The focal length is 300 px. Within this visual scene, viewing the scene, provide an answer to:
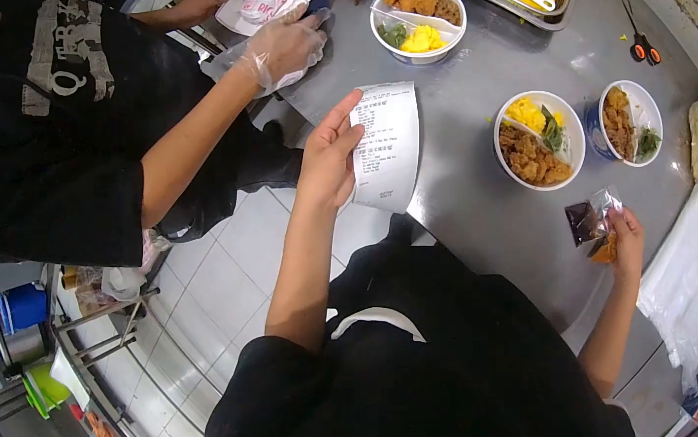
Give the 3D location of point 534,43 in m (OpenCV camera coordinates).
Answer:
(0.290, -0.285, 0.361)

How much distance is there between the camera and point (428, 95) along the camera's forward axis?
1.333 ft

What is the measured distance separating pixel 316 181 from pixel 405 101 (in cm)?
13.2

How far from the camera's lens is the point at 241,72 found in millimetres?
338

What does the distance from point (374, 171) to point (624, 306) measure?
0.400 metres

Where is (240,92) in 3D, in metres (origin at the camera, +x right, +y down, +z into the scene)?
(-0.142, -0.155, 0.343)

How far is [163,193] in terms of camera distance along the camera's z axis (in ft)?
1.039

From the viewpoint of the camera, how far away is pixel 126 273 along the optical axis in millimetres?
1212

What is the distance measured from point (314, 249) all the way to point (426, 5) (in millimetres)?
335

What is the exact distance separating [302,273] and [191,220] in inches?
10.95

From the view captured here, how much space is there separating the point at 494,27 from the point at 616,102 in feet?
0.736

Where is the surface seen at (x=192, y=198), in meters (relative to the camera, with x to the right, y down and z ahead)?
(-0.272, -0.032, 0.474)

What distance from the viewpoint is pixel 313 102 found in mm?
462

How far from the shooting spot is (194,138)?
324 millimetres

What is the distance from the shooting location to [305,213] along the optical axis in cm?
31.6

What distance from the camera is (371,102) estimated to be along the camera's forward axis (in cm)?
33.0

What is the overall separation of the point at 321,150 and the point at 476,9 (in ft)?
1.163

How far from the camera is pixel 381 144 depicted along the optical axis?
1.067 ft
